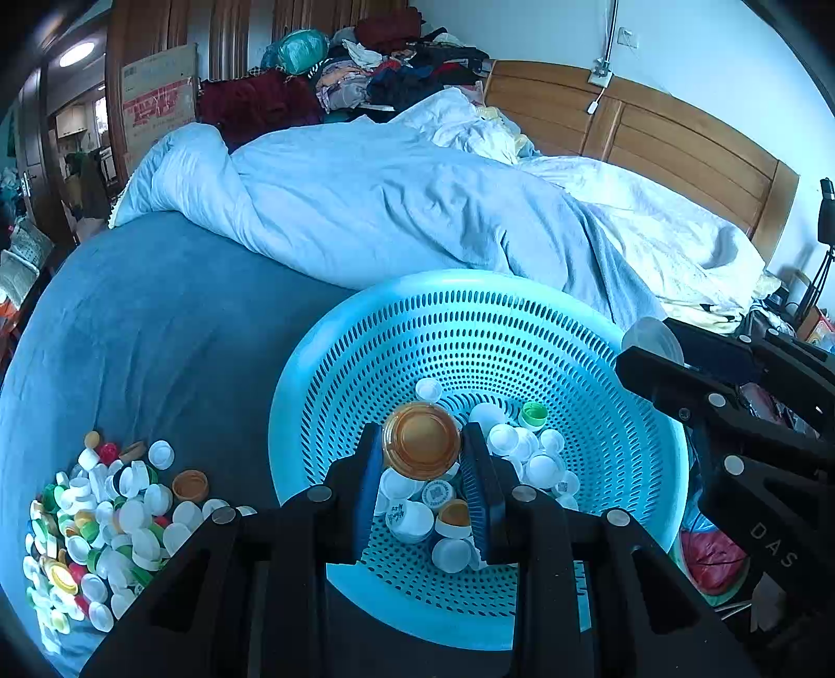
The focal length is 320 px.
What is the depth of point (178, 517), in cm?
19.6
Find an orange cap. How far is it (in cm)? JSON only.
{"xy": [421, 441], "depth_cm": 11.6}
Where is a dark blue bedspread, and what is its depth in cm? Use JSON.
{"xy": [157, 323], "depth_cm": 40.2}
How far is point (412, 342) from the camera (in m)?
0.36
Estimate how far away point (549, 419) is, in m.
0.35
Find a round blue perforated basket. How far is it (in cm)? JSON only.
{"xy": [600, 375], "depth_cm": 31.4}
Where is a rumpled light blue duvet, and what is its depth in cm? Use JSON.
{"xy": [392, 198], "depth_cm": 54.7}
